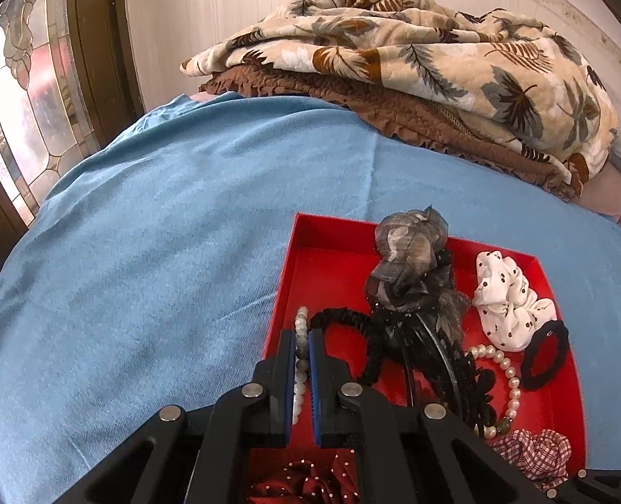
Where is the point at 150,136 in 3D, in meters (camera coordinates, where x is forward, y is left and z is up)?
(0.351, 0.258, 0.195)

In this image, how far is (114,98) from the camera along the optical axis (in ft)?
1.993

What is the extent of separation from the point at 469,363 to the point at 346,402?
9.4 cm

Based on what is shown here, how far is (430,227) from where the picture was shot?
0.147 metres

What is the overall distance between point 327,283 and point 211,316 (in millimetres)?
88

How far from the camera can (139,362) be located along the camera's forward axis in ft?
0.469

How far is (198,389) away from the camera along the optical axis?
0.138m

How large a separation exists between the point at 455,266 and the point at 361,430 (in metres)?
0.196

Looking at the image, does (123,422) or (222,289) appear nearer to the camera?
(123,422)

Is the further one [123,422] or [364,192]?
[364,192]

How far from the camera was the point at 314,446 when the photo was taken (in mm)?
118

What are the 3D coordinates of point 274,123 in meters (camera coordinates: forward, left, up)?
(0.385, 0.055, 0.204)

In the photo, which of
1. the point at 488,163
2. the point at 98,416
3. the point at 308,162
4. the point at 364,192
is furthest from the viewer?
the point at 488,163

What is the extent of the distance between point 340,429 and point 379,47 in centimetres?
48.0

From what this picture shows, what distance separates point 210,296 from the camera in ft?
0.611

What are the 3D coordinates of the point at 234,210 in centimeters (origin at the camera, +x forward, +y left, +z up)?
(25.1, 7.3, 4.1)

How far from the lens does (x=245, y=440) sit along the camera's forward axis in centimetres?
5.7

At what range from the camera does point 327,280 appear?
200 millimetres

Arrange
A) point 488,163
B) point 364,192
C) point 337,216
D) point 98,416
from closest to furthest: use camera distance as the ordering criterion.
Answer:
1. point 98,416
2. point 337,216
3. point 364,192
4. point 488,163

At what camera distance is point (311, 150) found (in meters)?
0.351

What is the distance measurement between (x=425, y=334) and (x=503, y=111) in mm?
418

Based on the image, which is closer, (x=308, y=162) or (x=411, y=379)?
(x=411, y=379)

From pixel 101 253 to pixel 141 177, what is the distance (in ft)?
0.445
